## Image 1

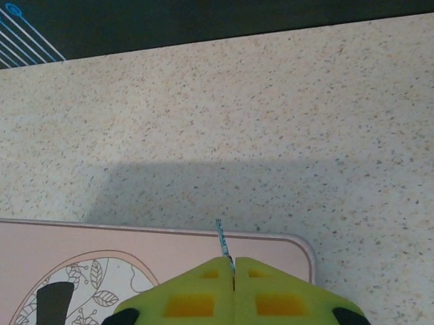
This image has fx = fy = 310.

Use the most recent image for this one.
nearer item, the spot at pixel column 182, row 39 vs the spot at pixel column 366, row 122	the spot at pixel column 366, row 122
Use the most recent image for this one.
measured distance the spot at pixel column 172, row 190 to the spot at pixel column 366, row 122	186mm
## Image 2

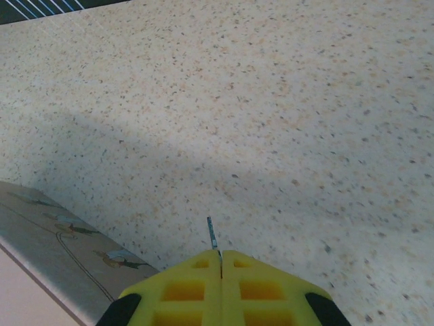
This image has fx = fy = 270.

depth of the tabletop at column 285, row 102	184mm
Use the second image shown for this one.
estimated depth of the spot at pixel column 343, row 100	170mm
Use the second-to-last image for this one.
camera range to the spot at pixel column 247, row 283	75mm
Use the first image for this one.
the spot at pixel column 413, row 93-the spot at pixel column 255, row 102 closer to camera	the spot at pixel column 413, row 93
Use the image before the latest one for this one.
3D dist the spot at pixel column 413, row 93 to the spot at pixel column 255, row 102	140mm
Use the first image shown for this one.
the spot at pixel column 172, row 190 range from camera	301mm
